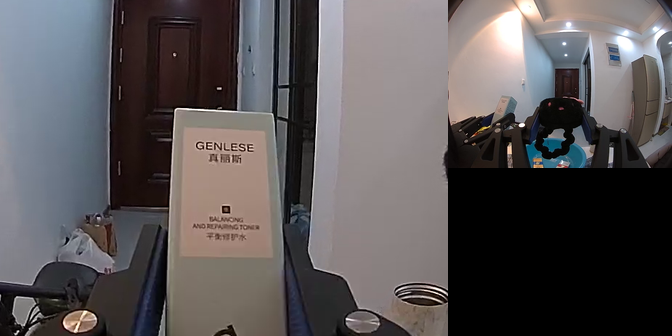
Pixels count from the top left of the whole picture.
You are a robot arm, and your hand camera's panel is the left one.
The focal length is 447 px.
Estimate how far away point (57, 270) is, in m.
1.135
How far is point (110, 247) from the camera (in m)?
2.797
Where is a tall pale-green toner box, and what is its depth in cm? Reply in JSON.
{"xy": [225, 263], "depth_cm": 9.8}
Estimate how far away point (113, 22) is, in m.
4.030
